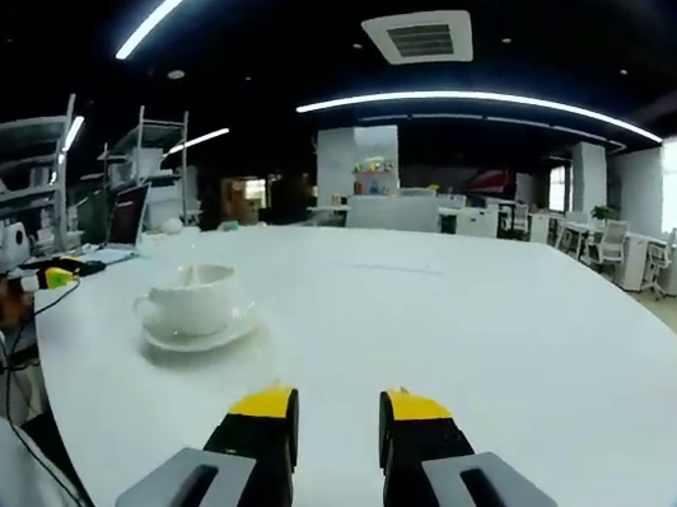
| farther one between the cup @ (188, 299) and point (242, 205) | point (242, 205) |
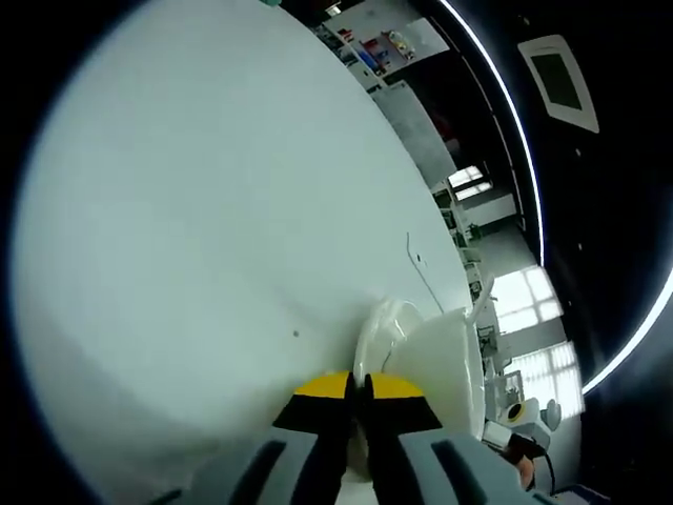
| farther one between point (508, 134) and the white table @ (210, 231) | point (508, 134) |
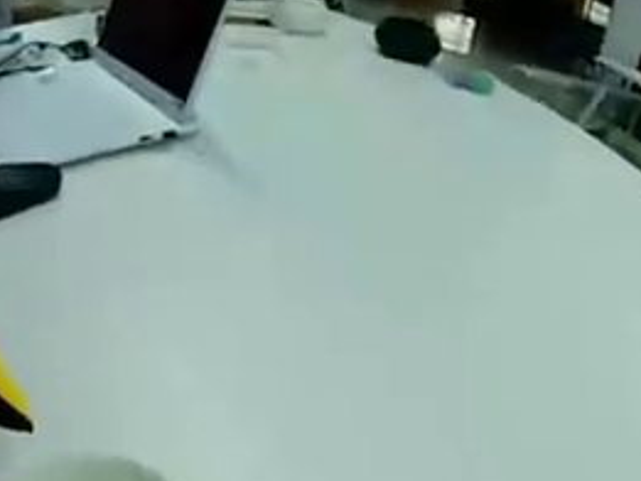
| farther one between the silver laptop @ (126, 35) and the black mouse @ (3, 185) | the silver laptop |
